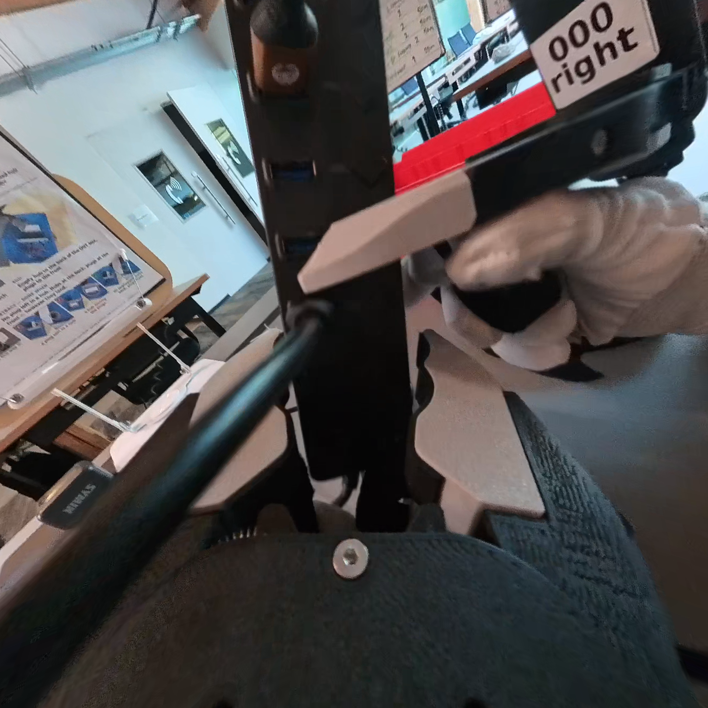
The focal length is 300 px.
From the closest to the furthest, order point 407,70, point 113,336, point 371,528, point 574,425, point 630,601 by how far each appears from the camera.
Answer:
1. point 630,601
2. point 371,528
3. point 574,425
4. point 113,336
5. point 407,70

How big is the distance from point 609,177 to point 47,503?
62.9 centimetres

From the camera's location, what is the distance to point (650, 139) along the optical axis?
0.083 meters

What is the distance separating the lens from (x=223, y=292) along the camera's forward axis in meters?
4.689

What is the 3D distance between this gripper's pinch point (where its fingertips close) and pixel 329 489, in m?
0.140

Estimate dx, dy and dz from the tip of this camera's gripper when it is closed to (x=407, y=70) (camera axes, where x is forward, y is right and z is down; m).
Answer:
(1.022, 0.211, -1.101)

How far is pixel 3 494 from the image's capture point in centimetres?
275.3

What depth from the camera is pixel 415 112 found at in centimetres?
309.2

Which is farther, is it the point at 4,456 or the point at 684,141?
the point at 4,456

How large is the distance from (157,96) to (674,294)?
5.810 metres

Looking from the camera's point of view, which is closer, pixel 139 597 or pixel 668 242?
pixel 139 597

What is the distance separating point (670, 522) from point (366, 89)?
0.667ft

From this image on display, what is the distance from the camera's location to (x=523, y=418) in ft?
0.266

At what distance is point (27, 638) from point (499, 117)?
590 millimetres

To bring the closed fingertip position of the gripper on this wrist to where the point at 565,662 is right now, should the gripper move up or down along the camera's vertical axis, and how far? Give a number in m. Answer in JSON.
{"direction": "down", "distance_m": 0.050}

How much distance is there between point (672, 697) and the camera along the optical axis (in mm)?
39

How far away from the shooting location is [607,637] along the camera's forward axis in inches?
1.72

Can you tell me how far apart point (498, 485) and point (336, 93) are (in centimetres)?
11.6

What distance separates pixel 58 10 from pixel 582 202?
19.280 feet

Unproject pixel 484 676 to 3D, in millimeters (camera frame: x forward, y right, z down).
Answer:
(38, 17, 41)

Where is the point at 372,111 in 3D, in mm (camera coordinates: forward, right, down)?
(93, 6, -76)

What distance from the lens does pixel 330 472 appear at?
116mm

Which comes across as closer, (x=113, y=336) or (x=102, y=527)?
(x=102, y=527)

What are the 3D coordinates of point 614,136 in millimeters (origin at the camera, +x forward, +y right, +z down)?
(80, 70, -58)

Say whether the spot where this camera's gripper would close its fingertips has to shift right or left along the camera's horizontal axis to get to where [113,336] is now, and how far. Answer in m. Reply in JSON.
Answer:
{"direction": "left", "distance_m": 0.366}

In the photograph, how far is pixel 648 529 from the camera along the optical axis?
12.8 cm

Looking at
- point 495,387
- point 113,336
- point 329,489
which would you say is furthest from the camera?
point 113,336
